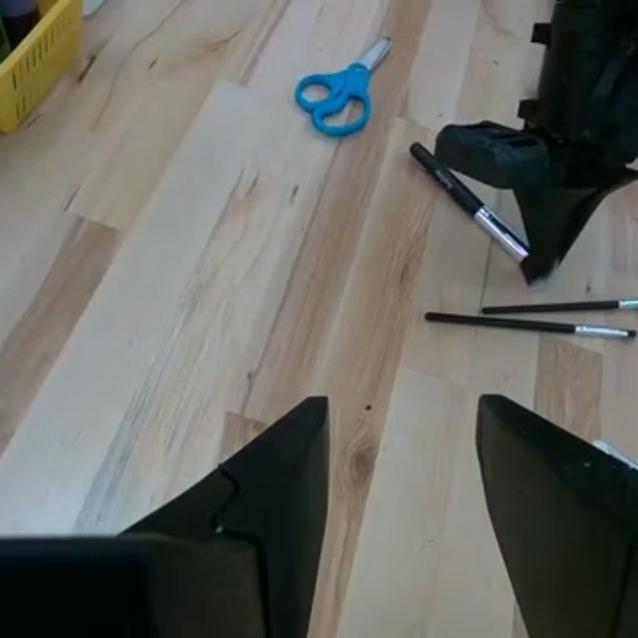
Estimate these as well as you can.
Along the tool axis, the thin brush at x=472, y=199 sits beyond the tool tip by 31 cm.
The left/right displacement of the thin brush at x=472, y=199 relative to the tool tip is 7 cm to the right.
